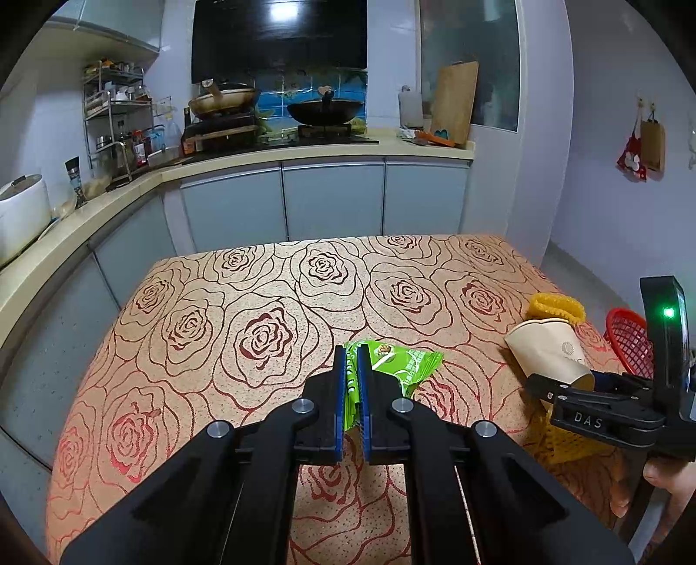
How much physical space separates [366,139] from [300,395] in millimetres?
1052

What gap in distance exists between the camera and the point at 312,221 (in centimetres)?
94.3

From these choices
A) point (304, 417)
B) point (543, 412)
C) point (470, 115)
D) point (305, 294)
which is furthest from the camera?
point (470, 115)

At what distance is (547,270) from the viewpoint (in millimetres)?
1629

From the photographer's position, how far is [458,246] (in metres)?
0.419

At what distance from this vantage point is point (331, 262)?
37.8cm

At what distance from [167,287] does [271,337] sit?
0.685 feet

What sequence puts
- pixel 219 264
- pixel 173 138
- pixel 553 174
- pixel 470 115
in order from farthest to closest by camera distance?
pixel 173 138
pixel 470 115
pixel 553 174
pixel 219 264

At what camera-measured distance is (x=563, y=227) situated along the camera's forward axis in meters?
1.703

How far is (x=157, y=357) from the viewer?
0.226 m

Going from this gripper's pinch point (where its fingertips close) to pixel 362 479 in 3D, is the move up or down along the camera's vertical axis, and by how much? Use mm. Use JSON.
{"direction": "down", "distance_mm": 95}

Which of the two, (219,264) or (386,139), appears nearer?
(219,264)

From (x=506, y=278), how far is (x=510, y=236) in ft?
2.170

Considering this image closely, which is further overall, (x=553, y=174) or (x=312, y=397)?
(x=553, y=174)

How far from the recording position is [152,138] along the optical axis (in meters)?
0.864

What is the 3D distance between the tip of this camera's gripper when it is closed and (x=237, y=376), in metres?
0.140

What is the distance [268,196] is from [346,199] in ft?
0.903

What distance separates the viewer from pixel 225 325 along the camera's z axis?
0.272 meters

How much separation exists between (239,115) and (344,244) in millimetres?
785

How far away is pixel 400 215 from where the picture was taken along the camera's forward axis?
1011 mm

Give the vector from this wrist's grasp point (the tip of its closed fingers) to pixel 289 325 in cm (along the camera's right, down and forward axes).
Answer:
(-6.1, 0.3, 14.3)

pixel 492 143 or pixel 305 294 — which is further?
pixel 492 143

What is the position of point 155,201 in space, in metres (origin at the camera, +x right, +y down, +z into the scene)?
(-0.636, -0.289, 0.686)

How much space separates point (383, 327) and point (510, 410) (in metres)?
0.150

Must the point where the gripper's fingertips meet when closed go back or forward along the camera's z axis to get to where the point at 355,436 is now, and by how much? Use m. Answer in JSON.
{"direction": "forward", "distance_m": 0.046}

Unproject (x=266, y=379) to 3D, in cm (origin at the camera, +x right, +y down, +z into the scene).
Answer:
(-7.0, 7.9, 21.8)

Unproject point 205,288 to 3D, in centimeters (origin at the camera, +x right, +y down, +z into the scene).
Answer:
(-19.2, -0.1, 32.8)
